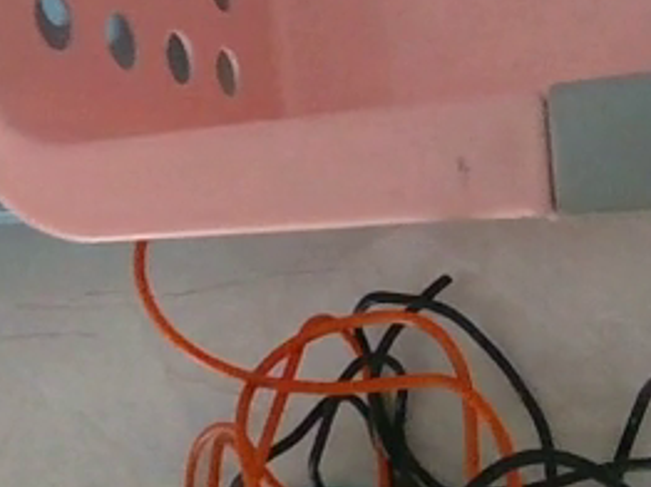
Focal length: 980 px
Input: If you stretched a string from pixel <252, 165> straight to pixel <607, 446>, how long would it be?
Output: approximately 9.6 centimetres
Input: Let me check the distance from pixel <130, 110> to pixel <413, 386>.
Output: approximately 6.9 centimetres
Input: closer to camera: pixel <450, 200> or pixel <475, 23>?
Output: pixel <450, 200>
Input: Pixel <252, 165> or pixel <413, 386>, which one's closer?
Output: pixel <252, 165>
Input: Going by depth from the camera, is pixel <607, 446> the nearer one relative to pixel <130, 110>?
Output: no
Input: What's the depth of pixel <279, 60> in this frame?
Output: approximately 18.1 centimetres
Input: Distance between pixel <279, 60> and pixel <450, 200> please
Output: approximately 9.7 centimetres
